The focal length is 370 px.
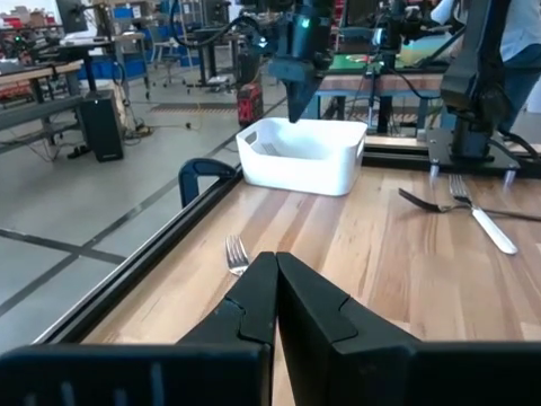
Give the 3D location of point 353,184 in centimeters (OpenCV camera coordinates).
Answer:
(13.4, -3.0, 60.9)

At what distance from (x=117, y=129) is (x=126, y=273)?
3.42 meters

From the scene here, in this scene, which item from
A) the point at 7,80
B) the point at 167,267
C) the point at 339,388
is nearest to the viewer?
the point at 339,388

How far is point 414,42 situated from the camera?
1.63 meters

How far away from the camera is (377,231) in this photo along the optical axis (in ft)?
1.57

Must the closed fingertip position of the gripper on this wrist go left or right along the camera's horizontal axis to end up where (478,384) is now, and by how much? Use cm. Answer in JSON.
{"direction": "right", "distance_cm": 1.9}

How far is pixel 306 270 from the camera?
9.1 cm

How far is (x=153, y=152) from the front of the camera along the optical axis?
11.898ft

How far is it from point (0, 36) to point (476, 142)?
14.061 ft

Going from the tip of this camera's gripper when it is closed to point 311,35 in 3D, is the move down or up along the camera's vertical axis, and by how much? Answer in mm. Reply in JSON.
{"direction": "up", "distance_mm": 235}

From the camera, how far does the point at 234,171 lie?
0.62 m

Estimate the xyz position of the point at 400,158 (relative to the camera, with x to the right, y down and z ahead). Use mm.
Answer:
(229, -79, 664)

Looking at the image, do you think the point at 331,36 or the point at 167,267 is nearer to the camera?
the point at 167,267

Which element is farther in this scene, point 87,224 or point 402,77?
point 87,224

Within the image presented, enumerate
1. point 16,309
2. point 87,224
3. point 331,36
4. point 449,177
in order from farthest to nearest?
point 87,224, point 16,309, point 449,177, point 331,36

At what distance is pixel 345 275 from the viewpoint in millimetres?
403

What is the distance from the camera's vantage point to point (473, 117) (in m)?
0.59

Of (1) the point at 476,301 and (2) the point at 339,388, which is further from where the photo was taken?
(1) the point at 476,301

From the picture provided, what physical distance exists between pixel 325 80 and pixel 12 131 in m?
3.67

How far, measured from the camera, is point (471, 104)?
566 mm

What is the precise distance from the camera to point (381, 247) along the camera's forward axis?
1.468 ft

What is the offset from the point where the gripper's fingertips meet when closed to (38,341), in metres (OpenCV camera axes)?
(-0.205, 0.101, 0.193)

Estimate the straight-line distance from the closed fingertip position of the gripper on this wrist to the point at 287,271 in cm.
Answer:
2.1

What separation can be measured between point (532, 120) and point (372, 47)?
2953 millimetres

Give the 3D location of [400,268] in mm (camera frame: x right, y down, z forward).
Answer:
(142, 72, 410)

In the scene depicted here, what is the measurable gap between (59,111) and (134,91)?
252.8 centimetres

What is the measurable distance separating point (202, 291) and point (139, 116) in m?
5.01
